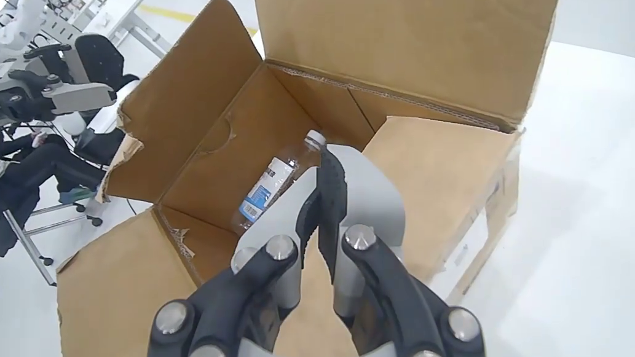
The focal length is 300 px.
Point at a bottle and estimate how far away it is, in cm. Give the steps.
Location: (292, 161)
Edge pixels: (232, 219), (322, 136)
Size in the image = √((322 − 232)² + (219 − 136)²) = 122 px
Actual size ≈ 17.6 cm
Distance from the camera = focal length × actual size / size in the image = 300 × 17.6 / 122 = 43.3 cm
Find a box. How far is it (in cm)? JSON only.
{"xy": [404, 31], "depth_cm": 21.3}
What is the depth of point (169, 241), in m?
0.299
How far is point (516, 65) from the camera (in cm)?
16.7
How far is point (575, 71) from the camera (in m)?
0.335
